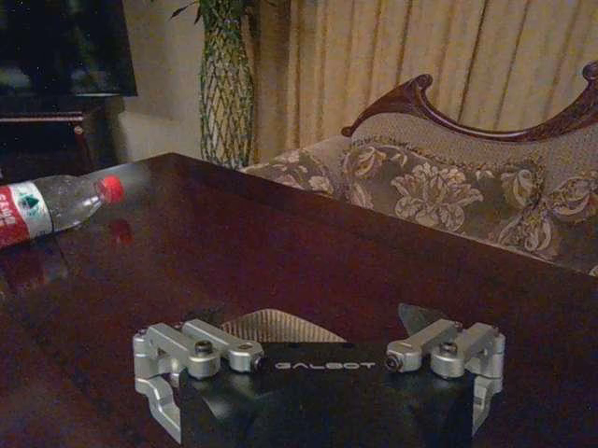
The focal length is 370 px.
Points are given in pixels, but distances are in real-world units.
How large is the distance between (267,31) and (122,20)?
2.925 feet

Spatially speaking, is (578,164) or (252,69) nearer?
(578,164)

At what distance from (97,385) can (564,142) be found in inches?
60.79

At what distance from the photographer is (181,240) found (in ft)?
1.374

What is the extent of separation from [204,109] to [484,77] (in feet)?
4.848

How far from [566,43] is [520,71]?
0.616 feet

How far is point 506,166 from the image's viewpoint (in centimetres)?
123.9

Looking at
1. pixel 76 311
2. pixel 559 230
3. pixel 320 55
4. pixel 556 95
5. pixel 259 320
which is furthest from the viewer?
pixel 320 55

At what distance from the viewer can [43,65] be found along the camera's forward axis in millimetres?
1889

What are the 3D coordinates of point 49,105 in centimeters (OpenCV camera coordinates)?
(-134.6, -66.3, 198.3)

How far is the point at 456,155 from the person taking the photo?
138.4 centimetres

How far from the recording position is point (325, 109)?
7.859 feet

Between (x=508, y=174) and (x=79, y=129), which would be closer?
(x=508, y=174)

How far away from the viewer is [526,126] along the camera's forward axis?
1795 millimetres

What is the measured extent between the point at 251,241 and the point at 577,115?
1392mm

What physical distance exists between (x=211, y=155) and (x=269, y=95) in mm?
748

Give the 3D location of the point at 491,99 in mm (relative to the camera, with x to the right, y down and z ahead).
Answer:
(998, -646, 1835)

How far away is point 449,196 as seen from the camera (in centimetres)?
129.8

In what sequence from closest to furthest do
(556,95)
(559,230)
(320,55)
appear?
(559,230)
(556,95)
(320,55)

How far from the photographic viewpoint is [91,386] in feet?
0.798

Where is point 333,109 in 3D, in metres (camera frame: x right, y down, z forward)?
(0.249, -0.762, 2.373)

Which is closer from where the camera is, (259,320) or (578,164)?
(259,320)

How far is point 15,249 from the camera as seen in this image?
0.395 m
